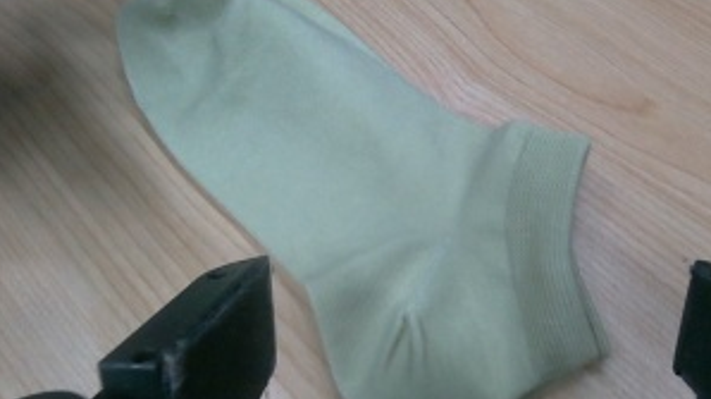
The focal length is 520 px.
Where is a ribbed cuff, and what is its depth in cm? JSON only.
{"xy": [566, 338], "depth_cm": 14.6}
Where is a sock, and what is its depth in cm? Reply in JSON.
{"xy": [404, 204], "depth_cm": 16.9}
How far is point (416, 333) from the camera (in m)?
0.152
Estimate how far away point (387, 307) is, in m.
0.155
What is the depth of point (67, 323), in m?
0.160
